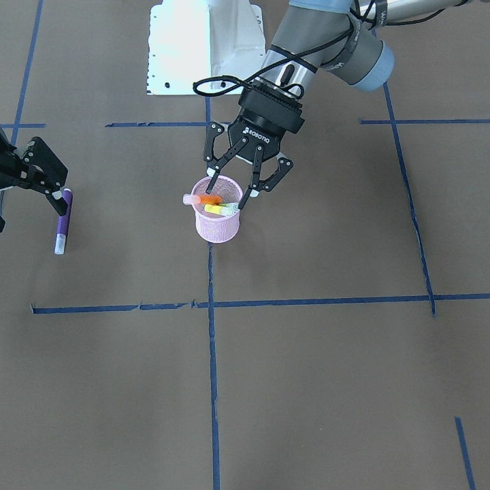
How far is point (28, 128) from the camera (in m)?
0.968
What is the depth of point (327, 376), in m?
0.792
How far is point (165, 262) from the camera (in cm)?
86.6
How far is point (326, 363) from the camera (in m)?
0.805
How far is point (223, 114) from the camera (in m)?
1.011
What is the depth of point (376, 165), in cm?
97.3
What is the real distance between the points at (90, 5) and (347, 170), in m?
0.731
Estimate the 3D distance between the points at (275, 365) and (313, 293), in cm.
14.9
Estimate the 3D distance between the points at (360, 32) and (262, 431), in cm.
61.7
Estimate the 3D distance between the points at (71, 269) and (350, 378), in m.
0.525
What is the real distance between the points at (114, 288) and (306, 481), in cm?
45.2
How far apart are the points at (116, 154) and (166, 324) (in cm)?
37.5
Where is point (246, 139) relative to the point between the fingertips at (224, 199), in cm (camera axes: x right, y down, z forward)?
3.4, -8.1, -4.7
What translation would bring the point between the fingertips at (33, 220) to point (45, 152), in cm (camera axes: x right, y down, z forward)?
4.4, -7.5, -6.6
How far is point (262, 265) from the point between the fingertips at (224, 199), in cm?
19.3
